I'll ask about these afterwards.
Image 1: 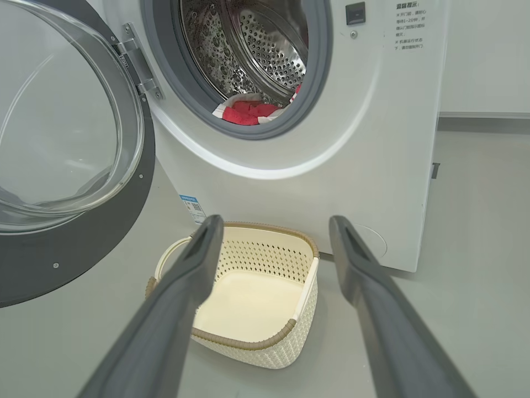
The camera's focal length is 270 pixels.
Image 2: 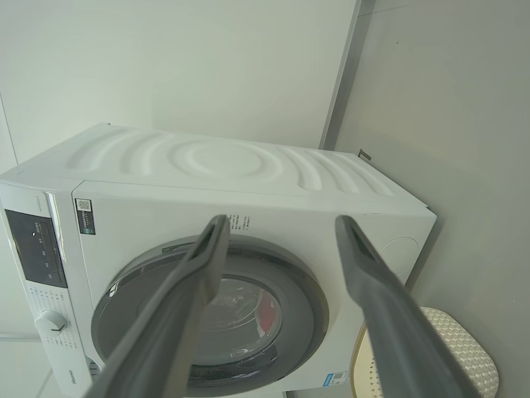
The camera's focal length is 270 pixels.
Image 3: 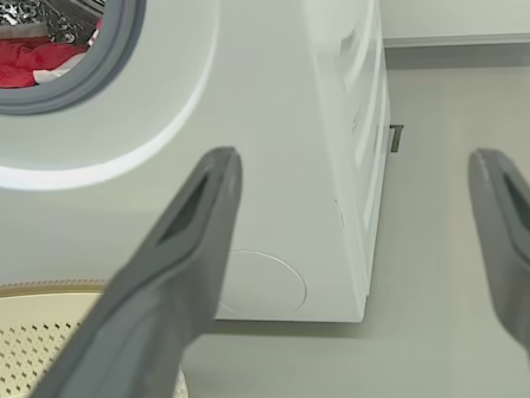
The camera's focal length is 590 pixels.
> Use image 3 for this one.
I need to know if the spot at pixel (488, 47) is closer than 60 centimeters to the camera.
Nope
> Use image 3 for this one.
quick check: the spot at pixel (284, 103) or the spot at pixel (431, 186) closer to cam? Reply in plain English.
The closer one is the spot at pixel (284, 103).
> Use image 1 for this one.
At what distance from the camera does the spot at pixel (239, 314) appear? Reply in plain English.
The depth is 49.8 centimeters.
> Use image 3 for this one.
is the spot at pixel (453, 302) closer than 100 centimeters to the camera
Yep
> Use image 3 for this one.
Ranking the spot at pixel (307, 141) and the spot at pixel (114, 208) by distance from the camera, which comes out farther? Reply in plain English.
It's the spot at pixel (114, 208).
